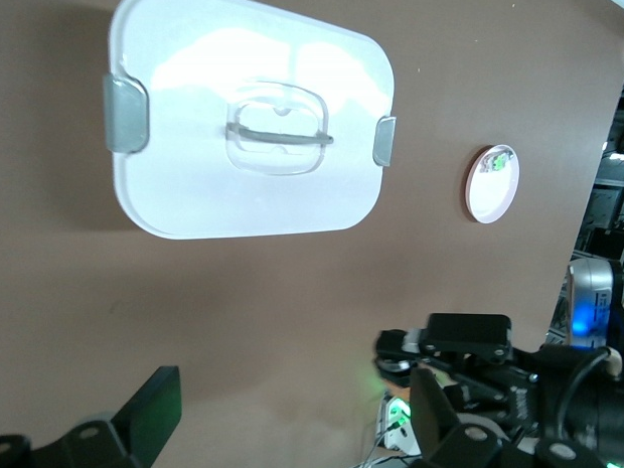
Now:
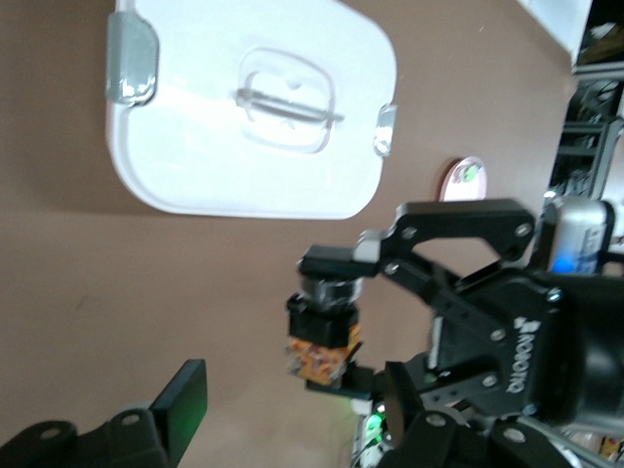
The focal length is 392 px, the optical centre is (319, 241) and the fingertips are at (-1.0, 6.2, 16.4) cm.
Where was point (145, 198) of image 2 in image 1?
[148, 230]
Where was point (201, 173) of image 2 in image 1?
[197, 204]
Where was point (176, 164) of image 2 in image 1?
[173, 199]
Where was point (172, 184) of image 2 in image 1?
[171, 217]
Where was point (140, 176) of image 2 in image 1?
[140, 213]
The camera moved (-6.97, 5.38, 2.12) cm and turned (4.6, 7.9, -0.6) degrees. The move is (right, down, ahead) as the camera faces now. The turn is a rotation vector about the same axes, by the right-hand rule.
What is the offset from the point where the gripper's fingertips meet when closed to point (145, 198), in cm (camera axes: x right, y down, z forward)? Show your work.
In image 1: (148, 230)
Lens distortion: small
With the camera's turn undone = (148, 230) rotated by (-4.6, -7.9, 0.6) degrees = (79, 260)
Shift in x = 79 − 145 = -66 px
Pixels from centre = 79 − 319 = -240 px
Depth = (focal length × move right − pixels from centre × move ahead) / shift = (392 × (-6.97) − (-240) × 2.12) / (-66) = (-2732.24 − (-508.8)) / (-66) = -2223.44 / (-66) = 33.7 cm
Right of the camera = (x − centre x) × depth / focal length = (145 − 319) × 33.7 / 392 = -15.0 cm
Down from the camera = (y − centre y) × depth / focal length = (198 − 241) × 33.7 / 392 = -3.7 cm
Offset = (right, down, depth) − fingertips = (-15.0, -3.7, 33.7) − (-1.0, 6.2, 16.4) = (-14.0, -9.9, 17.3) cm
Between the fingers? no
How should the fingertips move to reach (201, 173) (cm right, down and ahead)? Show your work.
In image 1: (197, 204)
Lens distortion: small
With the camera's turn undone = (197, 204) rotated by (-4.6, -7.9, 0.6) degrees = (136, 233)
Shift in x = 136 − 201 = -65 px
Pixels from centre = 136 − 319 = -183 px
Depth = (focal length × move right − pixels from centre × move ahead) / shift = (392 × (-6.97) − (-183) × 2.12) / (-65) = (-2732.24 − (-387.96)) / (-65) = -2344.28 / (-65) = 36.1 cm
Right of the camera = (x − centre x) × depth / focal length = (201 − 319) × 36.1 / 392 = -10.9 cm
Down from the camera = (y − centre y) × depth / focal length = (173 − 241) × 36.1 / 392 = -6.3 cm
Offset = (right, down, depth) − fingertips = (-10.9, -6.3, 36.1) − (-1.0, 6.2, 16.4) = (-9.9, -12.5, 19.7) cm
Between the fingers? no
